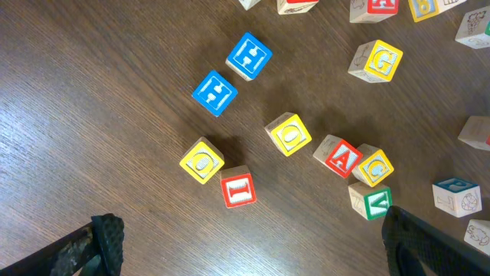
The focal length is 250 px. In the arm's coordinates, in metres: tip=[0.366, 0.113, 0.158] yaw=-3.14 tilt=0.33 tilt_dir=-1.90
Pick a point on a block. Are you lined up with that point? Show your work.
Block: at (203, 159)
Where the gripper would land: (226, 148)
Offset right in the picture ≈ -0.022 m
Offset up in the picture ≈ -0.006 m
Picture right, in the arm's axes = (cos(yaw), sin(yaw)) = (cos(-3.14), sin(-3.14)) = (-1.000, -0.002)
Picture up, in the arm's axes = (-sin(yaw), cos(yaw)) = (0.002, -1.000)
Move = offset right × picture right + offset up × picture up = -0.022 × (-1.000, -0.002) + (-0.006) × (0.002, -1.000) = (0.022, 0.006) m
Goal = tip + move = (0.366, 0.113) + (0.022, 0.006) = (0.388, 0.119) m
Length of the move = √(0.022² + 0.006²) = 0.023 m
Lined up (within 0.02 m)? 0.023 ≥ 0.02, so no
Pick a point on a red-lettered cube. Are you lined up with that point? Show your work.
Red-lettered cube: at (237, 183)
Where the gripper would land: (226, 148)
Offset right in the picture ≈ 0.010 m
Offset up in the picture ≈ -0.029 m
Picture right, in the arm's axes = (cos(yaw), sin(yaw)) = (cos(-3.14), sin(-3.14)) = (-1.000, -0.002)
Picture up, in the arm's axes = (-sin(yaw), cos(yaw)) = (0.002, -1.000)
Move = offset right × picture right + offset up × picture up = 0.010 × (-1.000, -0.002) + (-0.029) × (0.002, -1.000) = (-0.010, 0.029) m
Goal = tip + move = (0.366, 0.113) + (-0.010, 0.029) = (0.356, 0.142) m
Length of the move = √((-0.010)² + 0.029²) = 0.031 m
Lined up (within 0.02 m)? 0.031 ≥ 0.02, so no
